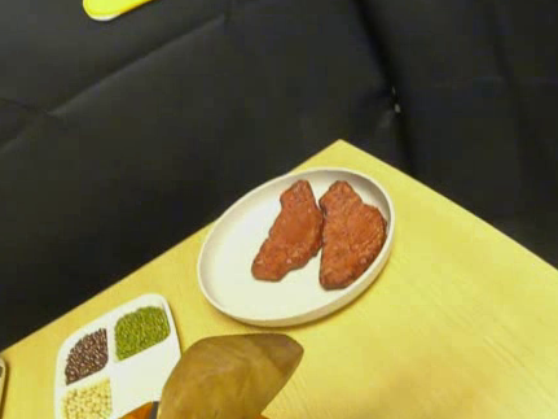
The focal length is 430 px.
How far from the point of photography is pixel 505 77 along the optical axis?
0.617m

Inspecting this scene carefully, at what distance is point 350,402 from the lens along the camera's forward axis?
27.8cm

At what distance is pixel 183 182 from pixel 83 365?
0.368 m

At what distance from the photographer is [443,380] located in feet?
0.864

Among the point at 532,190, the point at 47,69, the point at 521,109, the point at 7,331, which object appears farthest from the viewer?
the point at 532,190

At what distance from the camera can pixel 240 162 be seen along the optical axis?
0.700 m

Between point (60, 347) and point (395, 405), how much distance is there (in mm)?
404

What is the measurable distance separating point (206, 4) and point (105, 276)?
536mm

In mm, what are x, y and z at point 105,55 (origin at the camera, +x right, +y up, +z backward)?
(-240, 259, -527)

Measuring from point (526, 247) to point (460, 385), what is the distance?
70.9 centimetres

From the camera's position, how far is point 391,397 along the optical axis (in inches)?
10.59

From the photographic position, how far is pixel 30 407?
1.219 ft

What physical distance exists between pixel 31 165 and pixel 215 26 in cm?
37.6

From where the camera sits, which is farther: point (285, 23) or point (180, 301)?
point (285, 23)

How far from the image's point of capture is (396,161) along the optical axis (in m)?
0.904

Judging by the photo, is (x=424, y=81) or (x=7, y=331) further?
(x=424, y=81)

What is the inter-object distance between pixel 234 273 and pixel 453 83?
0.578 metres

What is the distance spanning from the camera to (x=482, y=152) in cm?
76.1

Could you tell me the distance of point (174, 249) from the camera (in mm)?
527

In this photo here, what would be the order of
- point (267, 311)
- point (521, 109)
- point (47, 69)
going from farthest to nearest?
point (521, 109) > point (47, 69) > point (267, 311)

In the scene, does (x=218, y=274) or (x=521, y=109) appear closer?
(x=218, y=274)

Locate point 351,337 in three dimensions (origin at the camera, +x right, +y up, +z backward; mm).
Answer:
(64, -118, -326)

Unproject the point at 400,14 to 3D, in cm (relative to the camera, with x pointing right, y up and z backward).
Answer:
(24.1, 39.3, -65.8)
